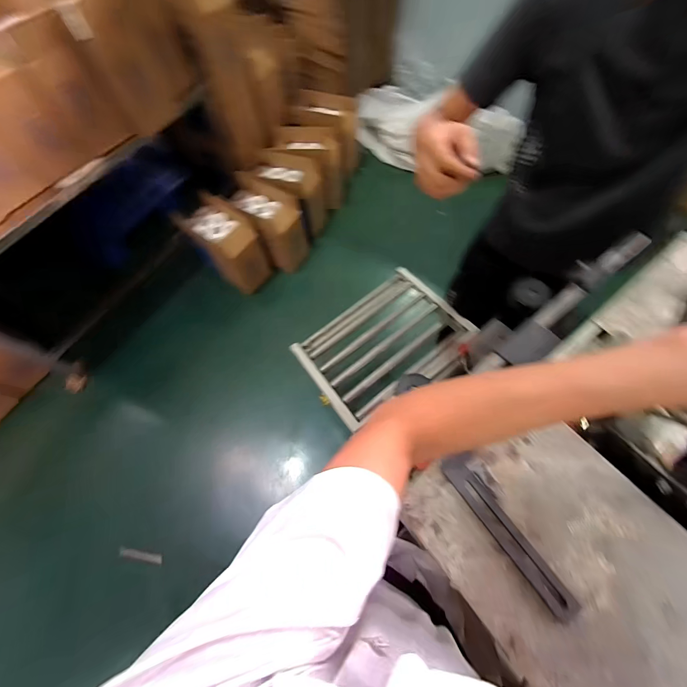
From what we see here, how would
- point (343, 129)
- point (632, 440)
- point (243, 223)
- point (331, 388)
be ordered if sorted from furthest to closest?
point (343, 129) > point (243, 223) > point (331, 388) > point (632, 440)

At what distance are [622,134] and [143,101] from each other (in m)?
1.612

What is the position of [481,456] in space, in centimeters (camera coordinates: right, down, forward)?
(18.6, 15.2, 42.6)

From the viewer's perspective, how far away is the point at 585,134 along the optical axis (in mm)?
552

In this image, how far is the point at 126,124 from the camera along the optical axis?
49.93 inches

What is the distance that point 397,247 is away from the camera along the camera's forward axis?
1.387 meters

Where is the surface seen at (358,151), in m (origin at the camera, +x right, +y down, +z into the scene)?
(0.094, -1.194, 1.960)

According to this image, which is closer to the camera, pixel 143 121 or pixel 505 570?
pixel 505 570

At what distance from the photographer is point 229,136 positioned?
1652 millimetres

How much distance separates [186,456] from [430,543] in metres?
1.342

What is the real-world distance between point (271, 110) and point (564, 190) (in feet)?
5.305

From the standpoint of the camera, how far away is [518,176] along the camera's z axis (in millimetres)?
668

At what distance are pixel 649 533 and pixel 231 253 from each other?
1.648 m

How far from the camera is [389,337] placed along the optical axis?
128.7cm

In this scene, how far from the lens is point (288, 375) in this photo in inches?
60.88

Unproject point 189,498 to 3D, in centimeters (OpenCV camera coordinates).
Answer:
(-67.0, 67.6, 137.4)

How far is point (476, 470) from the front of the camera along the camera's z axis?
0.414m

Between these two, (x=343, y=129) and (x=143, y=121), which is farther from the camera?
(x=343, y=129)

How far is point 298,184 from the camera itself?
1649 millimetres

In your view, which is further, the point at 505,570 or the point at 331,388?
the point at 331,388

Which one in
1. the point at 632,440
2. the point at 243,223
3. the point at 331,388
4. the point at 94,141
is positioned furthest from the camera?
the point at 243,223

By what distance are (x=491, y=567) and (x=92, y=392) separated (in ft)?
6.426

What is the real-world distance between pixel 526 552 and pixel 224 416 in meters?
1.375
